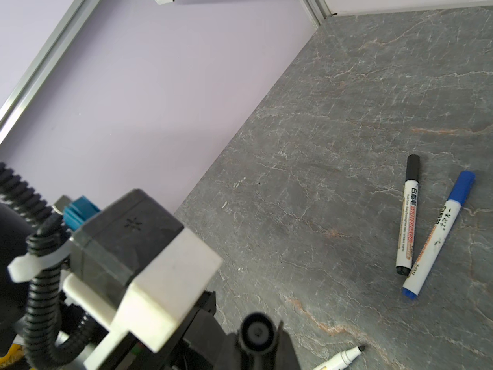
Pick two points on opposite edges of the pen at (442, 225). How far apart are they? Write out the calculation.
Physical span: about 13.8 cm
Endpoints: (407, 296), (470, 171)
Span in pixels = sqrt((470 - 407)^2 + (296 - 171)^2) = 140 px
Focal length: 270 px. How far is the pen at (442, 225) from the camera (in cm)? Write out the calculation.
Distance = focal length * physical span / span in pixels = 270 * 13.8 / 140 = 26.6 cm
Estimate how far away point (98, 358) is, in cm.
13.6
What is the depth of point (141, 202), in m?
0.10
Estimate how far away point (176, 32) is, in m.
0.58
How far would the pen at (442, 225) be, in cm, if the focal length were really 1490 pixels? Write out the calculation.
Distance = focal length * physical span / span in pixels = 1490 * 13.8 / 140 = 146.9 cm
